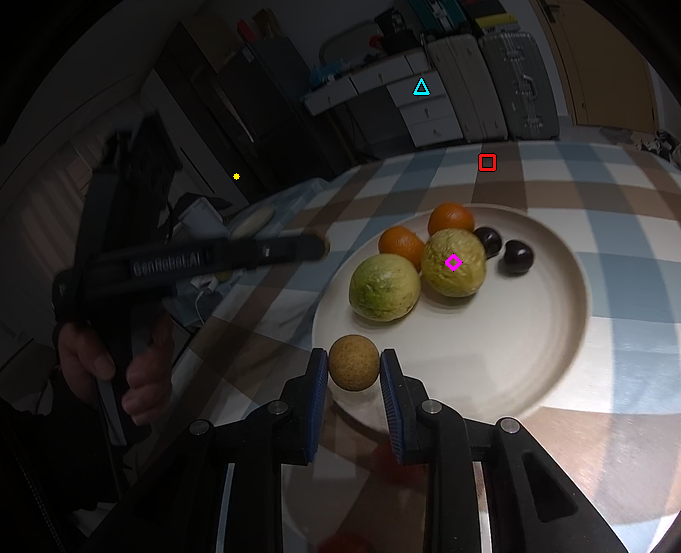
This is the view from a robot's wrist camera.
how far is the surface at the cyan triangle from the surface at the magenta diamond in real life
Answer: 162.4 cm.
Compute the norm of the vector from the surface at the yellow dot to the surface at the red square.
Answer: 287.9 cm.
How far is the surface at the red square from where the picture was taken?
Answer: 30.3 cm.
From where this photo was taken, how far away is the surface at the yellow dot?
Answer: 249.0 cm.
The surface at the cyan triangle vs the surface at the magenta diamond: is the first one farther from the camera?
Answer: Yes.
